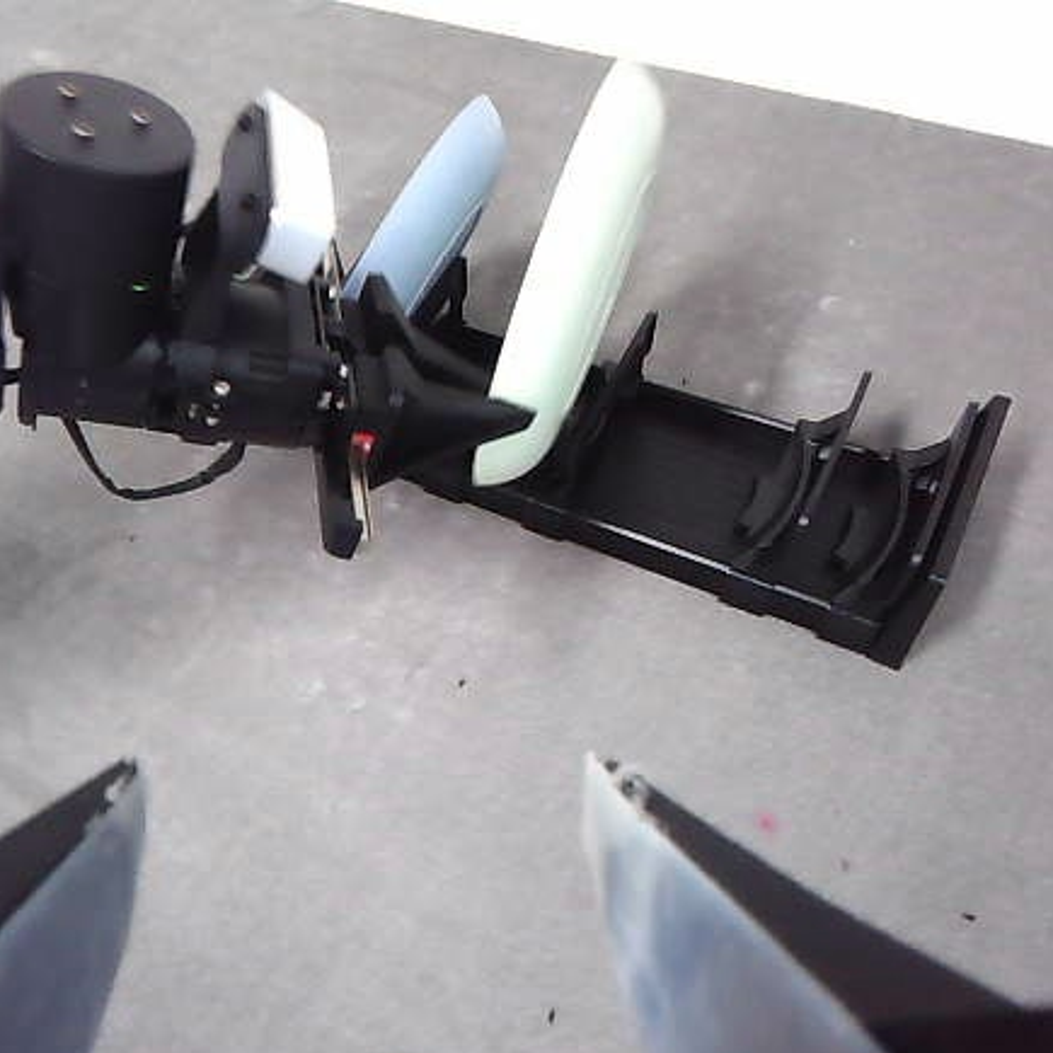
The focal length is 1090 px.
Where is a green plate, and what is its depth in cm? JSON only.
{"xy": [582, 245], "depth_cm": 42.8}
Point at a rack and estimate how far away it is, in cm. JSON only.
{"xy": [751, 521], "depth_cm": 57.2}
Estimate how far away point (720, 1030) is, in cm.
9.7
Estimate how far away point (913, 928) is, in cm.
47.3
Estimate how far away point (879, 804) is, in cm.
50.3
